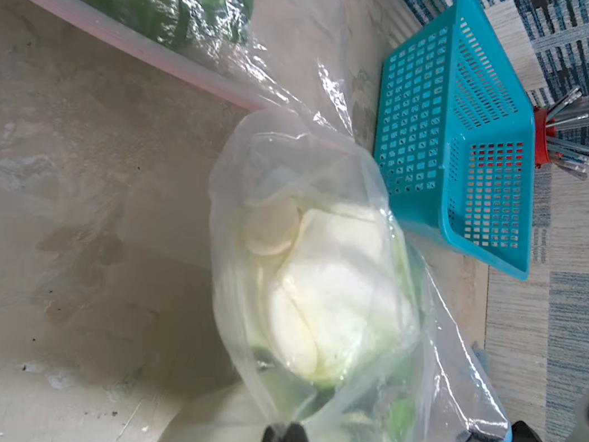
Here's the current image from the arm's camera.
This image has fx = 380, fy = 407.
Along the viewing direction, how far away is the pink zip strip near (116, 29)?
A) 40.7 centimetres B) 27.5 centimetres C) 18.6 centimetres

C

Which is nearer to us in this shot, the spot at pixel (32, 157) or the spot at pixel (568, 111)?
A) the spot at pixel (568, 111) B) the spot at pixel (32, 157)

B

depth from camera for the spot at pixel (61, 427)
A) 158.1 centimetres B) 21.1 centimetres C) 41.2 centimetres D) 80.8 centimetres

B

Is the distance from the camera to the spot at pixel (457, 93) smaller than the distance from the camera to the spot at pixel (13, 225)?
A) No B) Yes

A

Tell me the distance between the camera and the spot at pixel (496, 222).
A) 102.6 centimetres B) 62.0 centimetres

B

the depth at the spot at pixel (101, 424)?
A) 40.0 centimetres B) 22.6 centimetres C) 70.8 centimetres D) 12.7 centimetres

B

